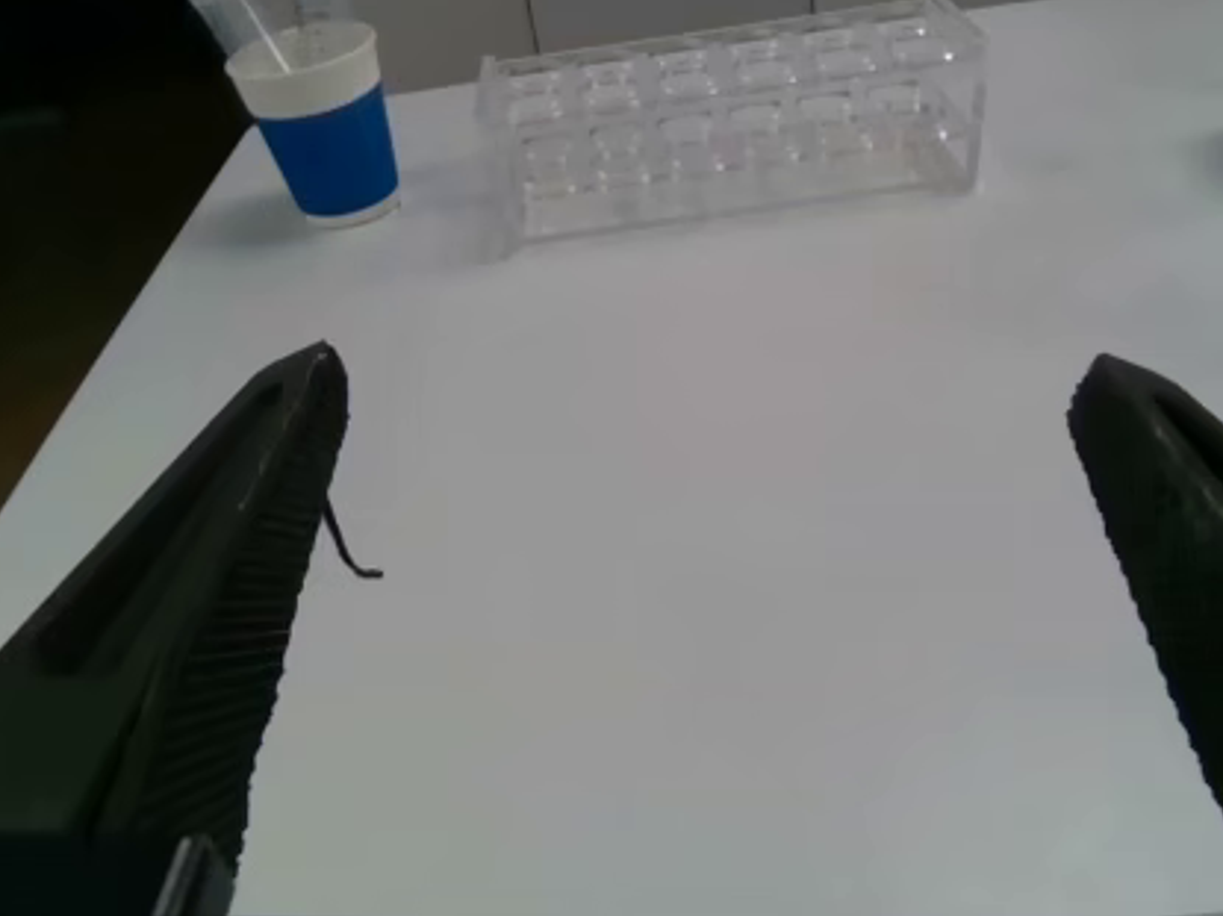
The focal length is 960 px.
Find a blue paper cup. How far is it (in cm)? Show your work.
Position in the image: (319, 107)
Edges: (296, 29), (330, 224)
Size in pixels = sqrt((330 - 296)^2 + (224 - 29)^2) = 198 px
True size: about 10.1 cm
Depth = focal length * true size / size in pixels = 960 * 10.1 / 198 = 49.0 cm
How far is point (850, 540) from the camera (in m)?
0.315
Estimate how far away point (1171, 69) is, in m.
0.535
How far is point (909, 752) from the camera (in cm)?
25.9
